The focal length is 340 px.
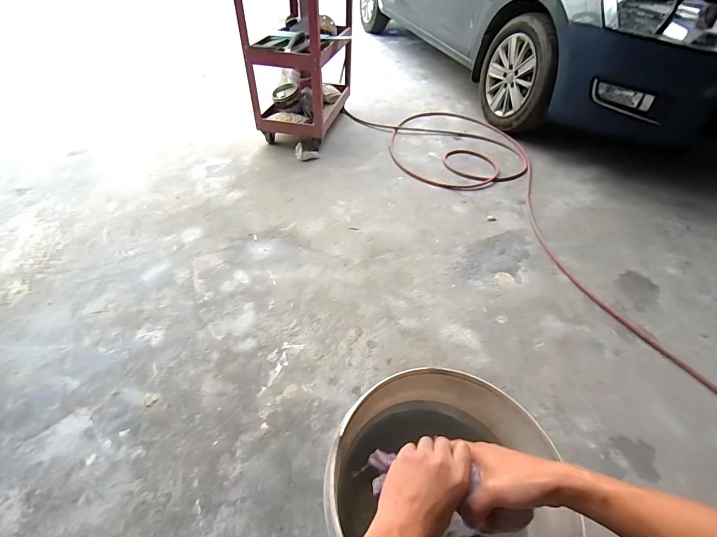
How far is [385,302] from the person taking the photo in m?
1.07

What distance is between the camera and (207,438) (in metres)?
0.76

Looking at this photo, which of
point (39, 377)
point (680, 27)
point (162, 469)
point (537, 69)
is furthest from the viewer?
point (537, 69)

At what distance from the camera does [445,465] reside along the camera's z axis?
371 millimetres

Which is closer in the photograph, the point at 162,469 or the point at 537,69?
the point at 162,469

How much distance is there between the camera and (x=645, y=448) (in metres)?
0.81

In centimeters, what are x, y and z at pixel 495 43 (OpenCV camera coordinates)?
(79.9, -131.2, 197.4)

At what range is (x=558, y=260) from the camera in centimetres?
124.9

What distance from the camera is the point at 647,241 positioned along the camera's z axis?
136.3 centimetres

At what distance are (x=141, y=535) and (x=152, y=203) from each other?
1128 millimetres

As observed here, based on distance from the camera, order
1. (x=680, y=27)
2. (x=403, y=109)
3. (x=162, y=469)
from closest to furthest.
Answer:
1. (x=162, y=469)
2. (x=680, y=27)
3. (x=403, y=109)

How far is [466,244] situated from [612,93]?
3.382 feet

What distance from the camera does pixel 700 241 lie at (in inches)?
53.60

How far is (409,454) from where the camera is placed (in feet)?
1.27

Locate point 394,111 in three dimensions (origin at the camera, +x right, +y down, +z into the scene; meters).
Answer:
(0.228, -0.999, 2.158)

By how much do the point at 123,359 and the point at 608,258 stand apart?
161.1 centimetres

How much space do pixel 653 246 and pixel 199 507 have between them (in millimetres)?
1719

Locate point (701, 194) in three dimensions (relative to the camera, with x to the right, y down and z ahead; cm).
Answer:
(161.2, -34.9, 159.2)

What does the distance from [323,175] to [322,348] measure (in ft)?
3.00

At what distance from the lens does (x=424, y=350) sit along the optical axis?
3.141 ft

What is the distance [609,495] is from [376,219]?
3.704 ft

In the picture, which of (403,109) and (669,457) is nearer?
(669,457)

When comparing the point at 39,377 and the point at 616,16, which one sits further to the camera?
the point at 616,16
